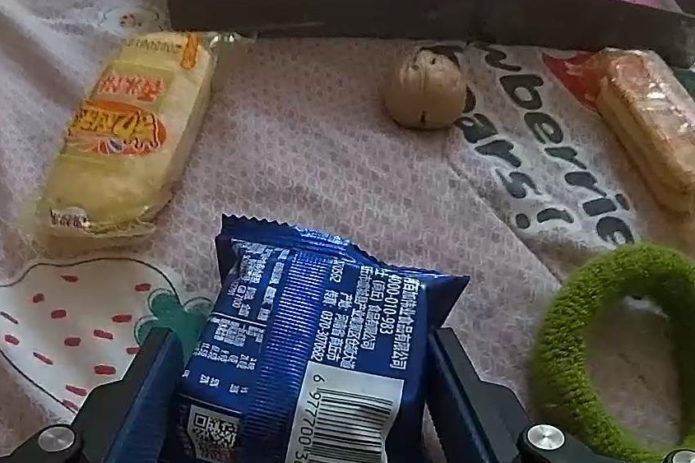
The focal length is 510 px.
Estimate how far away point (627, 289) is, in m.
0.129
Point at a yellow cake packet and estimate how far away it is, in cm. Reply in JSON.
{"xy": [124, 145], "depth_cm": 14.5}
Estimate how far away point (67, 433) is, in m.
0.074
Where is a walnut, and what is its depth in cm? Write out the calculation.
Position in the image: (425, 91)
Endpoints: (398, 66), (455, 123)
Size in the image = √((455 − 398)² + (123 − 66)²) = 81 px
True size ≈ 3.1 cm
Depth = focal length × true size ÷ size in the image = 510 × 3.1 ÷ 81 = 19.5 cm
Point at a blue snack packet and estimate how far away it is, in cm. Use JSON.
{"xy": [305, 374], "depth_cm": 10.6}
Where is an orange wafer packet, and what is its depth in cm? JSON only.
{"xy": [659, 129], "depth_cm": 16.3}
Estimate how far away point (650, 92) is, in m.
0.175
